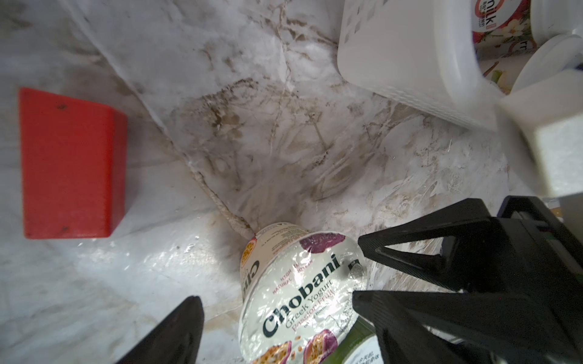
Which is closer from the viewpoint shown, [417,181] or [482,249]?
[482,249]

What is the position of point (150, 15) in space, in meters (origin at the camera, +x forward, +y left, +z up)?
(0.109, 0.074, 0.087)

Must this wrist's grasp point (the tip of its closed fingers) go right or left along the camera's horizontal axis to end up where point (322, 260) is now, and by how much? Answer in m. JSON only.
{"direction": "right", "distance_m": 0.021}

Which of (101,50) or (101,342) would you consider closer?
(101,50)

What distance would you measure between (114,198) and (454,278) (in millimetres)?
201

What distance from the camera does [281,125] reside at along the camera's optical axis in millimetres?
154

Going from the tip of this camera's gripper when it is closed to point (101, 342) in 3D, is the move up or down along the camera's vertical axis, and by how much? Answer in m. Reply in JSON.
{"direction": "down", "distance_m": 0.039}

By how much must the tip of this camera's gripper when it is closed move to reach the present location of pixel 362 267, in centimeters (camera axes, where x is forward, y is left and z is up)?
(4.7, -5.1, -0.1)

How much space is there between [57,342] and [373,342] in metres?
0.199

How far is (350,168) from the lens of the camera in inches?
7.66

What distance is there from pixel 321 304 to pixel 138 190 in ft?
0.427

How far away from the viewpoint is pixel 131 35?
0.107m

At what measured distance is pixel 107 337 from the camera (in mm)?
127

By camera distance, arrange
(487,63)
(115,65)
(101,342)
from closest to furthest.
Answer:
1. (115,65)
2. (101,342)
3. (487,63)

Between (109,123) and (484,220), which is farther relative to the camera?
(484,220)

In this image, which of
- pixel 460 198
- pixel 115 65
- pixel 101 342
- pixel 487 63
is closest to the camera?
pixel 115 65

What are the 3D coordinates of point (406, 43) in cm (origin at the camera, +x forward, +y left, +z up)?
(8.9, -5.1, 5.9)

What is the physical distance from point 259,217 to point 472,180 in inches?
13.67

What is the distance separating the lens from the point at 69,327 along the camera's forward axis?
11.7 cm

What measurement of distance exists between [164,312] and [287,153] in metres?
0.137

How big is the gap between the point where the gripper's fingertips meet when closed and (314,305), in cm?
4.1

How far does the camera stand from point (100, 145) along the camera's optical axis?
0.288 ft

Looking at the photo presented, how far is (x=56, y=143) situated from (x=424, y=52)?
0.490 ft

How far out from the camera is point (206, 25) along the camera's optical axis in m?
0.121

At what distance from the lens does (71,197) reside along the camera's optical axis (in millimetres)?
87

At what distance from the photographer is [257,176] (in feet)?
0.504

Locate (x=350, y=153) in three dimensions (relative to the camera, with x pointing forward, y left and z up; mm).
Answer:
(191, -58, 32)
